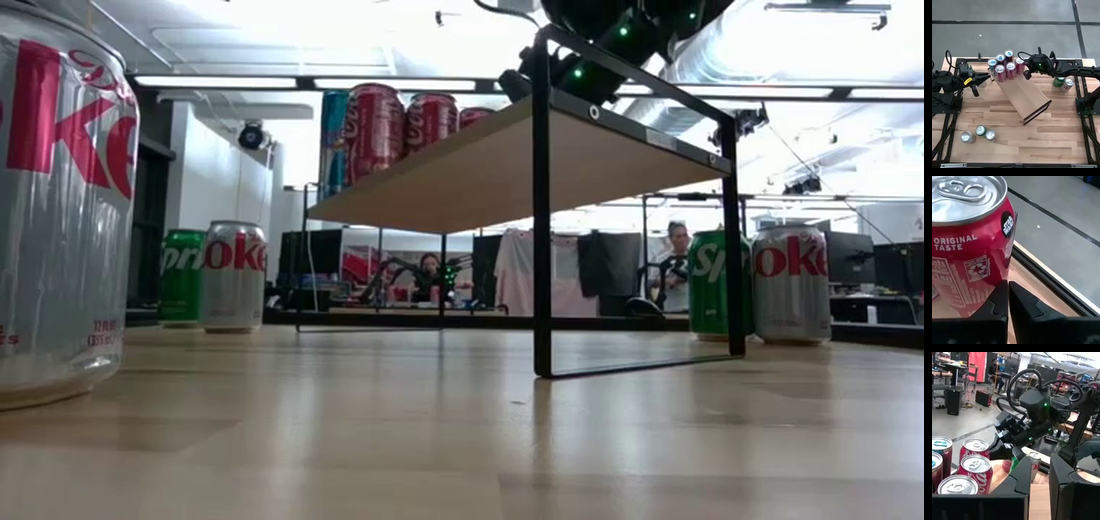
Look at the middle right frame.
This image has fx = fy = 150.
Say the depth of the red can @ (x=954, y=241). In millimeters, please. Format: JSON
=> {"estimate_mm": 69}
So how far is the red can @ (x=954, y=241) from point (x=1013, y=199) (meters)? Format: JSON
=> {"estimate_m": 2.180}
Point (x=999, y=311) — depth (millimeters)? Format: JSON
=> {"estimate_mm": 61}
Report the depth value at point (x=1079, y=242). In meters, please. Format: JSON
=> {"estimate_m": 1.689}
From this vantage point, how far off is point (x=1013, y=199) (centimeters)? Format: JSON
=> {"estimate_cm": 208.6}
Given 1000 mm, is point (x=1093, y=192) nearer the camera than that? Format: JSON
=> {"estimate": false}
